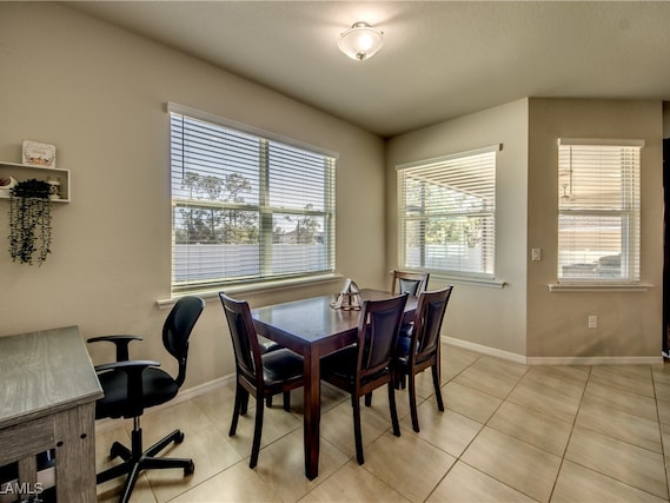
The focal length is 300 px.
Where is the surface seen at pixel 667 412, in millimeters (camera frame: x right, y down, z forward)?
(2455, 1190, 2205)

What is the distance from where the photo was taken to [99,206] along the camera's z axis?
6.69 feet

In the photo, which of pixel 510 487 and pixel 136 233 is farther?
pixel 136 233

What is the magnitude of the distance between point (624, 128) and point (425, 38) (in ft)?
8.10

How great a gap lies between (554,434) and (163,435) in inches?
102

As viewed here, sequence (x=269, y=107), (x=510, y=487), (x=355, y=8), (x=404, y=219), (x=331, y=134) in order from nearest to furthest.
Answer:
(x=510, y=487), (x=355, y=8), (x=269, y=107), (x=331, y=134), (x=404, y=219)

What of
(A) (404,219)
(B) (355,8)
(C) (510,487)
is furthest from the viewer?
(A) (404,219)

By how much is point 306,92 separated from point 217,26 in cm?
104

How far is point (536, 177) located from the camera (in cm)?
306

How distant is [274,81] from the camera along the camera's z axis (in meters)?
2.79

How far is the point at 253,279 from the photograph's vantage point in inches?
114

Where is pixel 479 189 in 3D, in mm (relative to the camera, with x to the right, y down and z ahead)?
(1655, -711, 3434)

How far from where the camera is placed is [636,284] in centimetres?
304

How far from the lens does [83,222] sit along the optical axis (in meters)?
1.98

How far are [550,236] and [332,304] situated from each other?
2.38m

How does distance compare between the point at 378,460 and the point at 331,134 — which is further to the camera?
the point at 331,134

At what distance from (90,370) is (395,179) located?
378 centimetres

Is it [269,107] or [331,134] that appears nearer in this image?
[269,107]

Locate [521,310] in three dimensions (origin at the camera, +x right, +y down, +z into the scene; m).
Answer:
(1.95, 0.62, 3.15)

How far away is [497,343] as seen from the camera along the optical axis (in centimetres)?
332

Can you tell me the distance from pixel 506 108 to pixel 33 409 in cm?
409

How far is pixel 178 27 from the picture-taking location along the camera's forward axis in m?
2.12

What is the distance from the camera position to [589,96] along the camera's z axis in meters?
2.96
